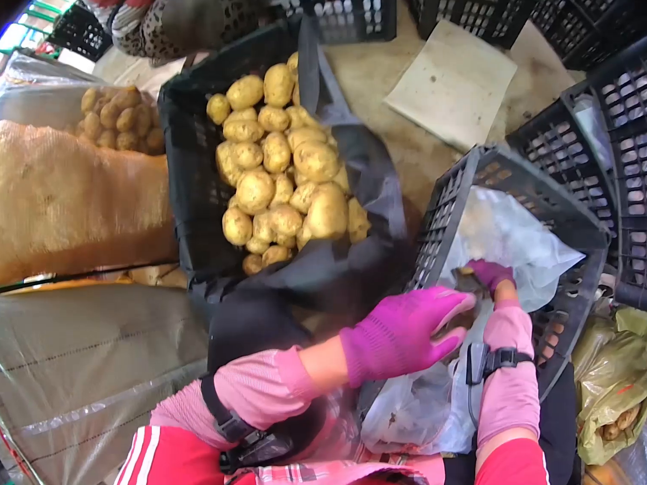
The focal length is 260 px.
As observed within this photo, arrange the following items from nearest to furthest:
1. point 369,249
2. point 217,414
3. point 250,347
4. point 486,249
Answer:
point 217,414, point 250,347, point 369,249, point 486,249

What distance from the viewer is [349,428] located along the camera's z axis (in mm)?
397

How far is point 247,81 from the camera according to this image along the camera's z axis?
0.486 meters

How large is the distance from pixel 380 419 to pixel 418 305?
23.7 cm

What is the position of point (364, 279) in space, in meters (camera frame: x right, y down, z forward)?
(0.055, 0.050, 0.353)

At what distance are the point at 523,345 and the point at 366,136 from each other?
15.49 inches

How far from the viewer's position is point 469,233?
0.448 metres

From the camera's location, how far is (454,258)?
45.4cm

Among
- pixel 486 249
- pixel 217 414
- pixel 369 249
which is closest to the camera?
pixel 217 414

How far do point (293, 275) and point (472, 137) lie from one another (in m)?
0.549

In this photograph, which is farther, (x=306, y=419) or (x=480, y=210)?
(x=306, y=419)

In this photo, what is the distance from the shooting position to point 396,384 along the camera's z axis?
1.177 feet

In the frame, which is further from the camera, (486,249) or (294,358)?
(486,249)

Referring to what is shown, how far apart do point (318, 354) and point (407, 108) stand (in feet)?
1.993

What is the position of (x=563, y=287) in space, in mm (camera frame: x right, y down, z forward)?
(484, 77, 358)

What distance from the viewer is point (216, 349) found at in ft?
0.951

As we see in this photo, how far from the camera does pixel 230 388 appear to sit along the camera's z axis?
23.3cm

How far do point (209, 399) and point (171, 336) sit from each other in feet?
0.646

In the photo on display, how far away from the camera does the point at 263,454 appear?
0.725 ft

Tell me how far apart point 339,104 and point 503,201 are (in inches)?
13.65

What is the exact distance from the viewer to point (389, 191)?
1.072 feet

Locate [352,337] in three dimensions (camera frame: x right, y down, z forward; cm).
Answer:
(2.9, 9.3, 24.5)
